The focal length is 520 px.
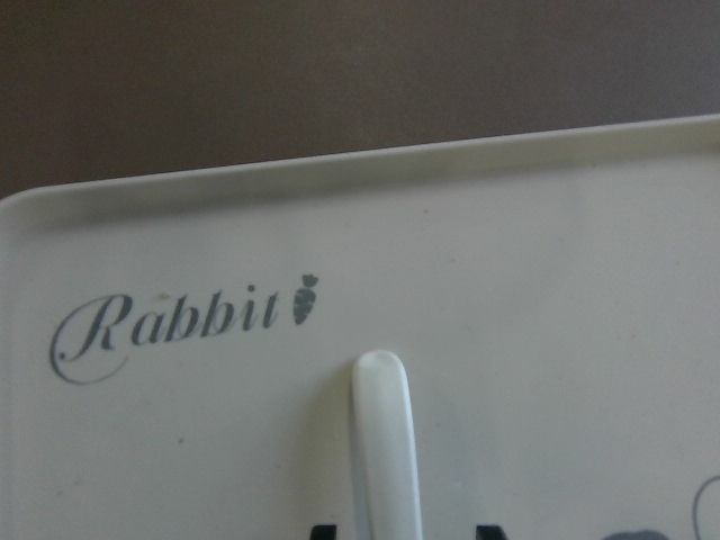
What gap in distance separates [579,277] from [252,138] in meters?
0.127

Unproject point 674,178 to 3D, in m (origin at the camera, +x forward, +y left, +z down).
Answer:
(0.193, -0.116, -0.033)

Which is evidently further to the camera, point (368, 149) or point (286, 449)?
point (368, 149)

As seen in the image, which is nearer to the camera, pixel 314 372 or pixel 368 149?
pixel 314 372

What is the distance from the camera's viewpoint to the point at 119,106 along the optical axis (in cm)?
19.0

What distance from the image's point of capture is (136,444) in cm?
16.2

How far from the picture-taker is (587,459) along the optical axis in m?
0.168

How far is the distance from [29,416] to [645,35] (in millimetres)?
264

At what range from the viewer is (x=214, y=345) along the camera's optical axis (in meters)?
0.170

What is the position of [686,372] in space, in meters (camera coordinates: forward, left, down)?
(0.177, -0.111, 0.036)

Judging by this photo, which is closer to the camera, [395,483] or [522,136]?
[395,483]

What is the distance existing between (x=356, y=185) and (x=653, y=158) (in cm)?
11.2

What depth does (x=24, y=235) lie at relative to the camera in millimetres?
170

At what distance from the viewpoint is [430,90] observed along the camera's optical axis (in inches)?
7.81

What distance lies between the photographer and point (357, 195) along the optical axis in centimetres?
18.4

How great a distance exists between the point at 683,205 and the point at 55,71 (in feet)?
0.775

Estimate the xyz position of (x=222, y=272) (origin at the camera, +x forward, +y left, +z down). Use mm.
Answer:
(175, 47, 1)

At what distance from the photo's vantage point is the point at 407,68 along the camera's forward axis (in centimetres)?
20.0

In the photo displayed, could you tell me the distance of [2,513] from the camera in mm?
154

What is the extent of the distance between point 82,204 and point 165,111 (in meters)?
0.045

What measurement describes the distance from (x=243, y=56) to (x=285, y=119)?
31 millimetres
